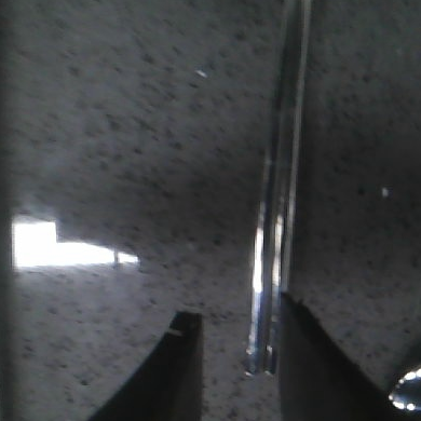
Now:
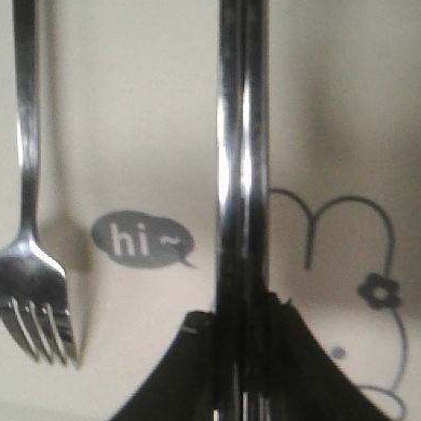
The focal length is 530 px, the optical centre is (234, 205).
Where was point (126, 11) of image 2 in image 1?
out of view
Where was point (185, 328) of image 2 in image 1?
on the gripper
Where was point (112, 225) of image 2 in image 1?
out of view
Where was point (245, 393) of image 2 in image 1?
moved
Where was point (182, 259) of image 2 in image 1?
out of view
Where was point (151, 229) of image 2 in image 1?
out of view
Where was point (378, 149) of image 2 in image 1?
out of view
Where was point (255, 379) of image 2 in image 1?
moved
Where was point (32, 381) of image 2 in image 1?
out of view
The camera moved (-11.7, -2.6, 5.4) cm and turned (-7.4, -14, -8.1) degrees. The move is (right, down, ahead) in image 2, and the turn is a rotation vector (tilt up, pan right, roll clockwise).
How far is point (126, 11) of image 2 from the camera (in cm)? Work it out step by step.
Same point in image 1: out of view, so can't triangulate
Estimated depth ≈ 14.5 cm
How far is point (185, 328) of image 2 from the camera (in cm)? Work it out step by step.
Same point in image 1: it moves with the camera, so can't triangulate
Estimated depth ≈ 10.3 cm
